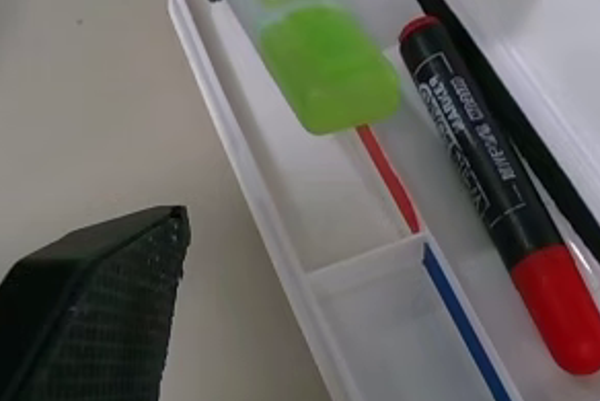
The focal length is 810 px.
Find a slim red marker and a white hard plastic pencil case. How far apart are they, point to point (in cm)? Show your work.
Slim red marker: at (500, 192), depth ≈ 23.2 cm
White hard plastic pencil case: at (372, 377), depth ≈ 21.5 cm
Gap across the image ≈ 6.0 cm
Depth gap = 23.2 − 21.5 = 1.7 cm
Straight-line distance = √(gap across the image² + depth gap²) = √(6.0² + 1.7²) = 6.2 cm
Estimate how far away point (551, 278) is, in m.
0.219
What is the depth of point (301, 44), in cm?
20.4
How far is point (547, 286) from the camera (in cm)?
21.8
